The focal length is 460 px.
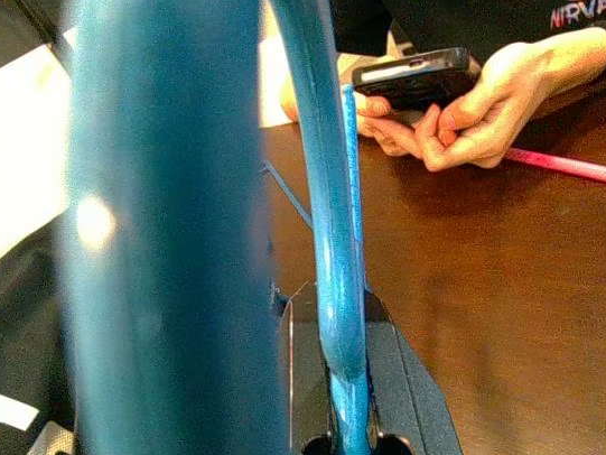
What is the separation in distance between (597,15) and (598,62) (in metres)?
0.214

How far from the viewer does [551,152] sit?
0.344m

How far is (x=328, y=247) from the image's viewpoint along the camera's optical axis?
0.070m

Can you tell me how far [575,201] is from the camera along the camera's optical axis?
0.297 meters

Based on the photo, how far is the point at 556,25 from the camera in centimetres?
51.4

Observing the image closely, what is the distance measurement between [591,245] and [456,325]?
0.088 meters

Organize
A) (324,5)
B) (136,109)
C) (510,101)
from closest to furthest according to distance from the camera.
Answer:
(136,109), (324,5), (510,101)

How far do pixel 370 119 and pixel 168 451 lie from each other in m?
0.342

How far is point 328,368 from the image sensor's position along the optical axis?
7.3 centimetres

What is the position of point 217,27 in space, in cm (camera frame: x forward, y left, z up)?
(3.9, 0.7, 1.7)

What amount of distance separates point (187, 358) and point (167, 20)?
28 mm

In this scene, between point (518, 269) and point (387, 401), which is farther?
point (518, 269)

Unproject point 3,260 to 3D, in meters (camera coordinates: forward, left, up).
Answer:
(0.235, 0.156, -0.017)

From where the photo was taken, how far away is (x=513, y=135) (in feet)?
1.087

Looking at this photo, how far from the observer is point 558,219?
291 millimetres

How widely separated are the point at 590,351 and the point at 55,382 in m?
0.234

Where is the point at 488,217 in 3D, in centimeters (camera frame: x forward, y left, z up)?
(32.1, -12.7, 0.6)

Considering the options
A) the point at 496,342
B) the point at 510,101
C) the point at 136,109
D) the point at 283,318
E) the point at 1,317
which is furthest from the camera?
the point at 510,101

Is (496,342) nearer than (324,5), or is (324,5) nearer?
(324,5)

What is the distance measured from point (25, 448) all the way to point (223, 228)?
171 mm

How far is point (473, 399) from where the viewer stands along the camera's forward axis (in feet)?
0.739

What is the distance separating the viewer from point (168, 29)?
0.037 metres

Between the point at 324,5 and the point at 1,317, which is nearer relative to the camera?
the point at 324,5
